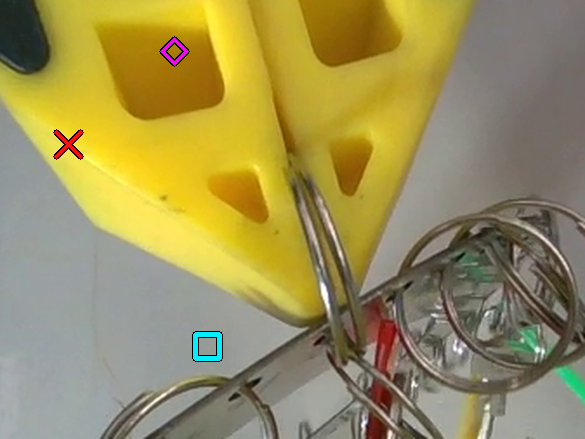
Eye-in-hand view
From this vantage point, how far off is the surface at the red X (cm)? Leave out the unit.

6.7

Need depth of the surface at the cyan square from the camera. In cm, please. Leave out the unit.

29.0

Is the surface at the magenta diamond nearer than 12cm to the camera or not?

yes

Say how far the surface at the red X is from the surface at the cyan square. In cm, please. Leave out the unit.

23.2

